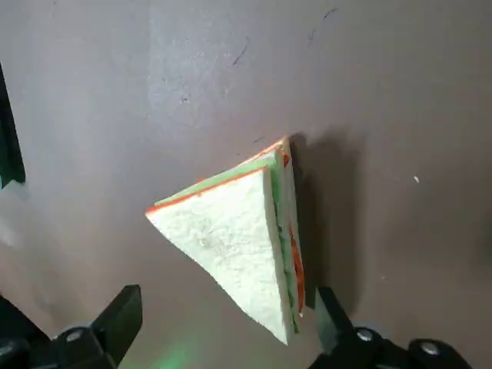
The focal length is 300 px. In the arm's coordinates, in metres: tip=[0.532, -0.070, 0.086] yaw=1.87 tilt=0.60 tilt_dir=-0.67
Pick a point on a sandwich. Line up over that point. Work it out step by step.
Sandwich: at (231, 239)
Spot straight below the gripper: (263, 249)
Error right in the image ≈ -0.023 m
Error up in the image ≈ 0.001 m
Image right, in the arm's axes = (cos(yaw), sin(yaw)) = (cos(1.87), sin(1.87)) = (-0.295, 0.956)
Image up, in the arm's axes = (-sin(yaw), cos(yaw)) = (-0.956, -0.295)
Move = error right × image right + error up × image up = -0.023 × (-0.295, 0.956) + 0.001 × (-0.956, -0.295) = (0.006, -0.022) m
New position = tip + move = (0.532, -0.070) + (0.006, -0.022) = (0.538, -0.092) m
Length of the move = √(0.006² + (-0.022)²) = 0.023 m
Lined up before moving (within 0.02 m)? 0.023 ≥ 0.02, so no
